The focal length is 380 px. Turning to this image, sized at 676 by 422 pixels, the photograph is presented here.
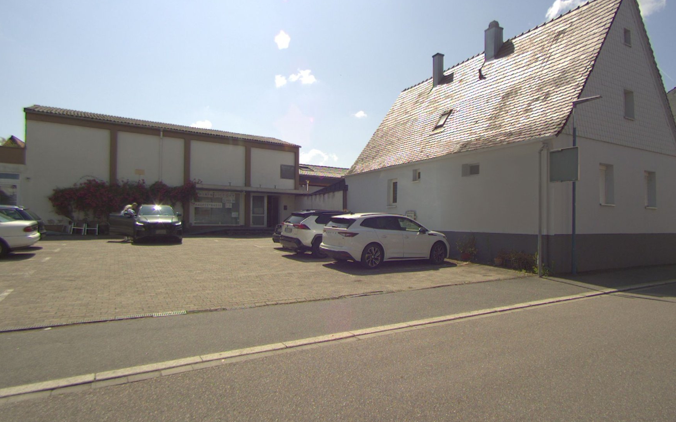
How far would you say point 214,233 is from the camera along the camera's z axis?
2085 cm

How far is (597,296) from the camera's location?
25.8 ft

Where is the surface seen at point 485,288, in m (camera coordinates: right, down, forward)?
(3.15, 1.60, 8.22)

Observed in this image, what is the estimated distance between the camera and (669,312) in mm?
6445

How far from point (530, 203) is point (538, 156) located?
1353mm

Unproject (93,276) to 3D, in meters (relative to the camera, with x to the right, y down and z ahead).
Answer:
(-5.47, 1.41, 8.42)

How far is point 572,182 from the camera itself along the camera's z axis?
11.7 meters

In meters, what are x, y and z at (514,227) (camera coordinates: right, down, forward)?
(5.57, 0.51, 12.17)

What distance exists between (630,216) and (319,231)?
1082cm

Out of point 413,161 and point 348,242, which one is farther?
point 413,161

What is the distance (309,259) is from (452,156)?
6656 millimetres

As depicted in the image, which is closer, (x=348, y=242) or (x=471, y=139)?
(x=348, y=242)

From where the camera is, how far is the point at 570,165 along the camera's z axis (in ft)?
32.6

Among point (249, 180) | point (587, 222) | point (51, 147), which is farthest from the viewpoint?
point (249, 180)

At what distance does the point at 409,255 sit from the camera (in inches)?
481

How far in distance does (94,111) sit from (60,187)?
7799mm

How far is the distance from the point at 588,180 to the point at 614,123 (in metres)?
2.56

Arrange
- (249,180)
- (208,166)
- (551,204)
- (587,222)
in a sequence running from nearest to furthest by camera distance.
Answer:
(551,204) → (587,222) → (208,166) → (249,180)

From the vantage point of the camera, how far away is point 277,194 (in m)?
27.4

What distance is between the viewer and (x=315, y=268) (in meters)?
10.5

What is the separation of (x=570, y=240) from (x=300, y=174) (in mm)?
22187

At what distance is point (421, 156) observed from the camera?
52.3 feet
